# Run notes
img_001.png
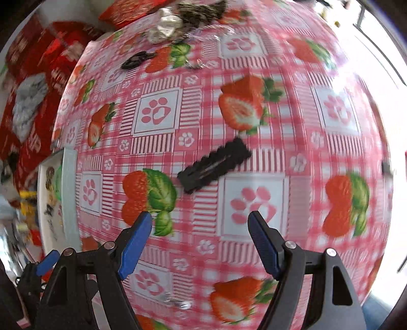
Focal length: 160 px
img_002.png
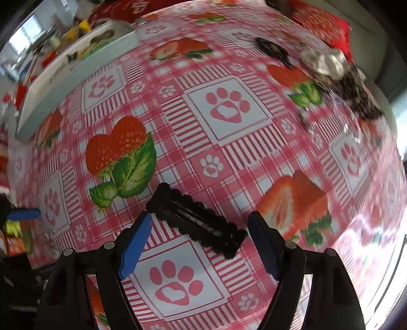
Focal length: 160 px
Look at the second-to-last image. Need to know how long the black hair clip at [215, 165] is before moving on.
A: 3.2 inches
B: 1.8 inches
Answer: A: 3.2 inches
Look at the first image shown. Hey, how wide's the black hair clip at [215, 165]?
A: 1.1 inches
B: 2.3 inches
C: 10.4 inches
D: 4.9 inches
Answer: A: 1.1 inches
